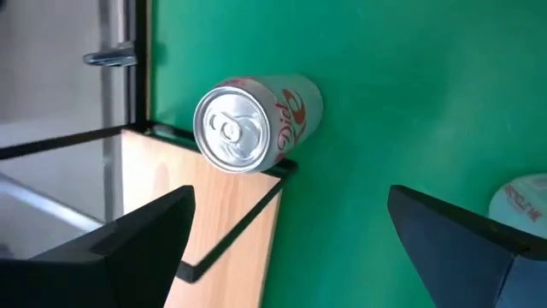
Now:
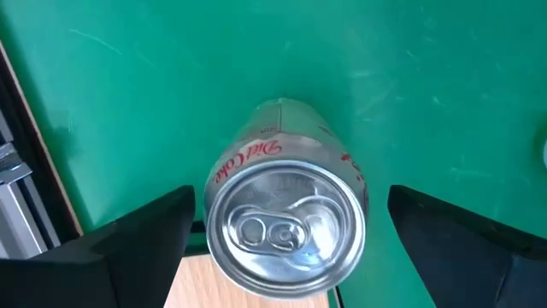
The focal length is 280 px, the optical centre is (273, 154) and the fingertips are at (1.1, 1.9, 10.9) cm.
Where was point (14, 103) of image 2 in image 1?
[143, 15]
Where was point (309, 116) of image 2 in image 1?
[293, 86]
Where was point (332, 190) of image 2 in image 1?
[261, 118]
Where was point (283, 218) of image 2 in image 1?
[231, 121]
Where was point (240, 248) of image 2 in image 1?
[207, 130]
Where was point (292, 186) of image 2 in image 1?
[244, 107]
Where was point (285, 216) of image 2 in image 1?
[232, 121]
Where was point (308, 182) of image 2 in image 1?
[252, 109]
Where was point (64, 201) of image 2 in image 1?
[146, 95]
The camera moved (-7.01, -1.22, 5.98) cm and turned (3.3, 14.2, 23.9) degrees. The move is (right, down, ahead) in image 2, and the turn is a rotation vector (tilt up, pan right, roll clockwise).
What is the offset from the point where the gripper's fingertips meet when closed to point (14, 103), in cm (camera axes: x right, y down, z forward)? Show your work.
Same point in image 1: (143, 15)
Lens distortion: small
With the camera's turn undone = (143, 15) rotated by (-3.3, -14.2, -23.9) degrees = (-2, 100)
Shift in x = -2 − 14 = -16 px
Pixels from centre = -2 − 273 = -275 px
Depth = (focal length × move right − pixels from centre × move ahead) ÷ shift = (280 × (-7.01) − (-275) × 5.98) ÷ (-16) = (-1962.8 − (-1644.5)) ÷ (-16) = -318.3 ÷ (-16) = 19.9 cm
Right of the camera ≈ -18.7 cm
Down from the camera ≈ -3.8 cm
Offset = (right, down, depth) − fingertips = (-18.7, -3.8, 19.9) − (1.1, 1.9, 10.9) = (-19.8, -5.7, 9.0) cm
Would closing now pinch that exact spot? no
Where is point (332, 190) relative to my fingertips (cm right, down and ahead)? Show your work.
Same point in image 1: (261, 118)
Lens distortion: small
With the camera's turn undone = (261, 118) rotated by (-3.3, -14.2, -23.9) degrees = (180, 156)
Shift in x = 180 − 332 = -152 px
Pixels from centre = 180 − 273 = -93 px
Depth = (focal length × move right − pixels from centre × move ahead) ÷ shift = (280 × (-7.01) − (-93) × 5.98) ÷ (-152) = (-1962.8 − (-556.14)) ÷ (-152) = -1406.66 ÷ (-152) = 9.3 cm
Right of the camera = (x − centre x) × depth ÷ focal length = (332 − 273) × 9.3 ÷ 280 = 2.0 cm
Down from the camera = (y − centre y) × depth ÷ focal length = (190 − 154) × 9.3 ÷ 280 = 1.2 cm
Offset = (right, down, depth) − fingertips = (2.0, 1.2, 9.3) − (1.1, 1.9, 10.9) = (0.9, -0.7, -1.6) cm
Would closing now pinch that exact spot? maybe
